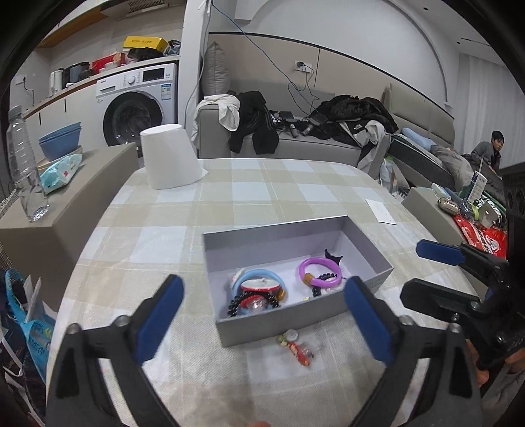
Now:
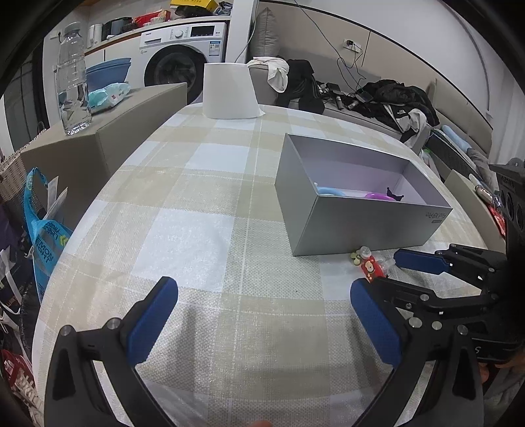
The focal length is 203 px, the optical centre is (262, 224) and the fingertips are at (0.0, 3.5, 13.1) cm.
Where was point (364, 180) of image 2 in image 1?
[298, 248]
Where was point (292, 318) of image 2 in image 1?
[224, 399]
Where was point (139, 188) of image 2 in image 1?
[95, 287]
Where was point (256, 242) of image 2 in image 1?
[191, 338]
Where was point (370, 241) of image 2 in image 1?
[296, 324]
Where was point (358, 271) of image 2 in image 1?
[285, 353]
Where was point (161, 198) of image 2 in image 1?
[113, 298]
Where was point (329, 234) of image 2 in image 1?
[250, 331]
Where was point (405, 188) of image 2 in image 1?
[345, 245]
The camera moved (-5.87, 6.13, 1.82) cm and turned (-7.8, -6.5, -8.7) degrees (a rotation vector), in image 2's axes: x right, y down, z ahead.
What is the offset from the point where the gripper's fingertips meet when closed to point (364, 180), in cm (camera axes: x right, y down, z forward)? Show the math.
Match in image 1: (298, 248)
Lens distortion: too large to triangulate
Depth by eye: about 23.0 cm
Right of the camera: about 12.9 cm
Down from the camera: about -5.5 cm
Offset = (right, down, depth) - fingertips = (12.9, -5.5, 23.0) - (0.0, 3.5, 13.1) = (12.9, -9.0, 9.9) cm
Between the fingers? no
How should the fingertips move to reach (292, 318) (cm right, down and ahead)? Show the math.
Match in image 1: (224, 399)
Lens distortion: too large to triangulate
Depth by eye: about 12.6 cm
Right of the camera: about 2.0 cm
Down from the camera: about 6.4 cm
Offset = (right, down, depth) - fingertips = (2.0, 6.4, 12.6) - (0.0, 3.5, 13.1) = (2.0, 2.9, -0.5) cm
Between the fingers? no
